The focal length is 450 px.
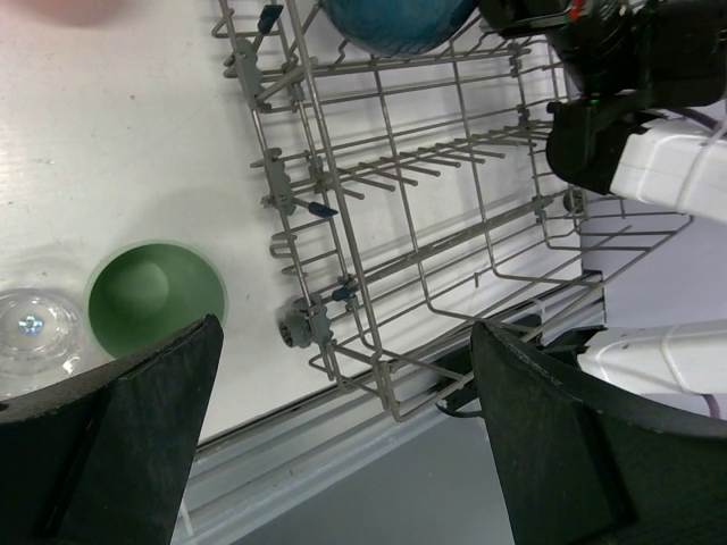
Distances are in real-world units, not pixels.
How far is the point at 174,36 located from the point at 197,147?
84mm

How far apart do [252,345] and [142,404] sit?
1.010ft

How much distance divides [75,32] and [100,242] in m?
0.15

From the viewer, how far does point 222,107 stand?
1.207ft

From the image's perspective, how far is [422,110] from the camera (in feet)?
1.58

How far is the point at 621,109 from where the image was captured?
1.105 ft

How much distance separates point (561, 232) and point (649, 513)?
0.67m

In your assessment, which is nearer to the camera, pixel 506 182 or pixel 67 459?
pixel 67 459

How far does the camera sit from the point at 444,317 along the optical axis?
0.54 meters

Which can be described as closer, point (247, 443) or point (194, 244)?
point (194, 244)

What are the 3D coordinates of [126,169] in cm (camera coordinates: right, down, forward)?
(-17.7, -7.9, 33.1)

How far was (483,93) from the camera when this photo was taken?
20.75 inches

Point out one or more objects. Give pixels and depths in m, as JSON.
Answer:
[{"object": "pale green cup", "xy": [153, 298], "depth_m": 0.346}]

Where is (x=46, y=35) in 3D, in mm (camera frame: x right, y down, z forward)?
(-214, -162, 297)

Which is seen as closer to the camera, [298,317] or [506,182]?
[298,317]

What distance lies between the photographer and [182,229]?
35.7cm

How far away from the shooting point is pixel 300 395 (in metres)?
0.43

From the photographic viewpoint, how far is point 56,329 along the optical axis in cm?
31.3
